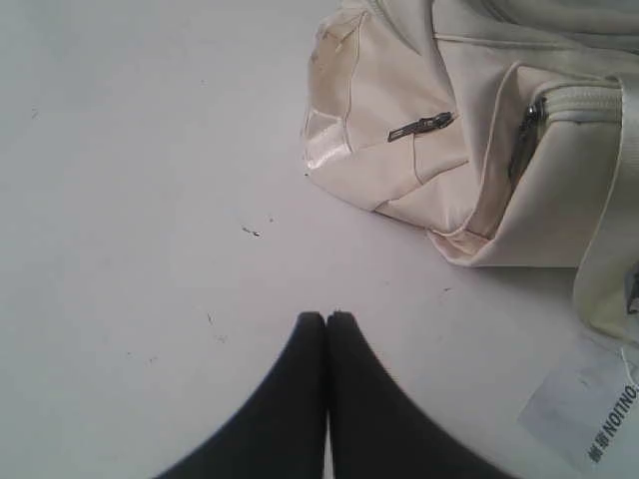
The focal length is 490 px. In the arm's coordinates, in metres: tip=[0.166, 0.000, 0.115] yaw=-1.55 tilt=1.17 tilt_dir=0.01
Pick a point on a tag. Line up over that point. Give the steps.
Tag: pixel (589, 409)
Going straight down, the gripper lands: below the image
Error right in the image ≈ 0.124 m
Error up in the image ≈ 0.038 m
Image right, in the arm's axes = (cos(yaw), sin(yaw)) = (cos(-1.55), sin(-1.55)) = (0.021, -1.000)
Image up, in the arm's axes = (-sin(yaw), cos(yaw)) = (1.000, 0.021)
Move = error right × image right + error up × image up = 0.124 × (0.021, -1.000) + 0.038 × (1.000, 0.021) = (0.041, -0.123) m
Goal = tip + move = (0.166, 0.000) + (0.041, -0.123) = (0.207, -0.123) m
Distance to move = √(0.041² + (-0.123)²) = 0.130 m
Lined up already (within 0.02 m)? 0.130 ≥ 0.02, so no
